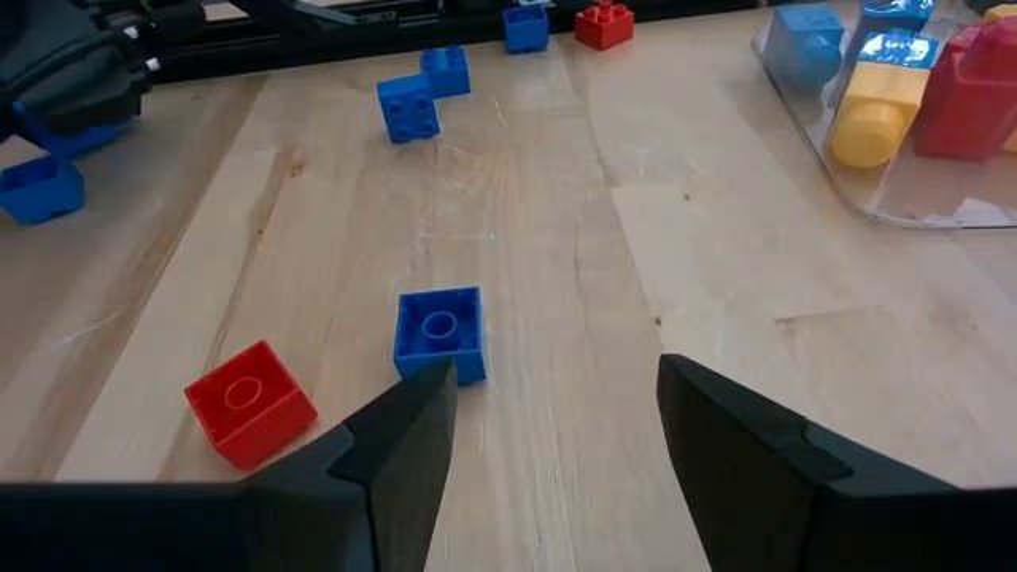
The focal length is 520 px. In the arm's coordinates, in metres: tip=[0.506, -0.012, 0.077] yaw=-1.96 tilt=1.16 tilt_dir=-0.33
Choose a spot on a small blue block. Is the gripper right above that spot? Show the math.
Small blue block: pixel (437, 332)
Spot straight below the gripper: (575, 519)
Error right in the picture ≈ -0.048 m
Error up in the picture ≈ 0.066 m
Picture right, in the arm's axes = (cos(yaw), sin(yaw)) = (cos(-1.96), sin(-1.96)) = (-0.379, -0.925)
Picture up, in the arm's axes = (-sin(yaw), cos(yaw)) = (0.925, -0.379)
Move = error right × picture right + error up × picture up = -0.048 × (-0.379, -0.925) + 0.066 × (0.925, -0.379) = (0.079, 0.019) m
Target = tip + move = (0.506, -0.012) + (0.079, 0.019) = (0.585, 0.007) m
Distance to move = √(0.079² + 0.019²) = 0.081 m
Lined up (within 0.02 m)? 0.081 ≥ 0.02, so no
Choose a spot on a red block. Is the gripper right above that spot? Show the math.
Red block: pixel (247, 402)
Spot straight below the gripper: (575, 519)
Error right in the picture ≈ -0.115 m
Error up in the picture ≈ 0.038 m
Picture right, in the arm's axes = (cos(yaw), sin(yaw)) = (cos(-1.96), sin(-1.96)) = (-0.379, -0.925)
Picture up, in the arm's axes = (-sin(yaw), cos(yaw)) = (0.925, -0.379)
Move = error right × picture right + error up × picture up = -0.115 × (-0.379, -0.925) + 0.038 × (0.925, -0.379) = (0.079, 0.092) m
Target = tip + move = (0.506, -0.012) + (0.079, 0.092) = (0.585, 0.080) m
Distance to move = √(0.079² + 0.092²) = 0.121 m
Lined up (within 0.02 m)? 0.121 ≥ 0.02, so no
